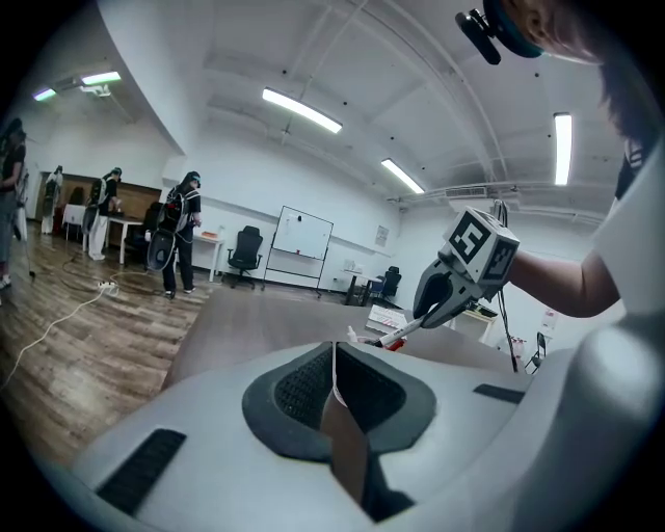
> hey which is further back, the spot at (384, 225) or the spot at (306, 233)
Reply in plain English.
Of the spot at (384, 225) and the spot at (306, 233), the one farther from the camera is the spot at (384, 225).
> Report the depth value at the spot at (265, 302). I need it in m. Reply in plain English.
The z-distance from the camera to the spot at (265, 302) is 0.54 metres.
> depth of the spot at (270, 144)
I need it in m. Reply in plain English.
In camera coordinates, the spot at (270, 144) has a depth of 2.69 metres.
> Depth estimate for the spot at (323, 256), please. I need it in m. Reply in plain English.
The spot at (323, 256) is at a depth of 3.58 metres.
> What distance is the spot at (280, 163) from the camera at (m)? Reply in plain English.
In camera coordinates, the spot at (280, 163) has a depth of 2.88 metres.
